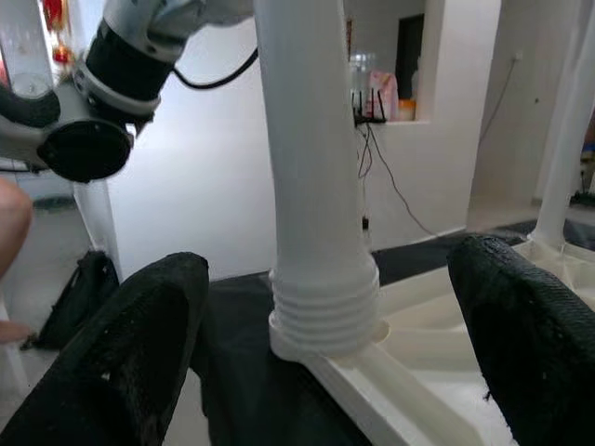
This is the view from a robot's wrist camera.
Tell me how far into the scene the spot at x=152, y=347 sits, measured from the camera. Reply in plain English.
Estimated at 0.071m.
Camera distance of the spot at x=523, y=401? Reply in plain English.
It's about 0.069m away.
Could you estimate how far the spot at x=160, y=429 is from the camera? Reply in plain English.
It's about 0.071m away.
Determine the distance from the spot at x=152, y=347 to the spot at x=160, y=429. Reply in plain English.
I'd say 0.016m.
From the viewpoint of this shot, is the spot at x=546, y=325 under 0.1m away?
yep
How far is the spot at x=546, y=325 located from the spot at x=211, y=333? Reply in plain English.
Best guess: 0.390m.
